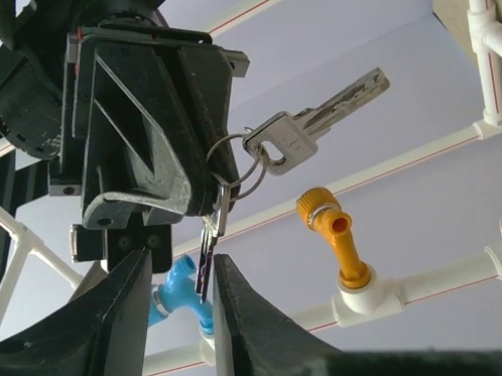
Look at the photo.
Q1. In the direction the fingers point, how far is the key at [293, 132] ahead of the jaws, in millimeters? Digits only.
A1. 12

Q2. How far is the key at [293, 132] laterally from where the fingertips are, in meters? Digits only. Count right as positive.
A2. 0.033

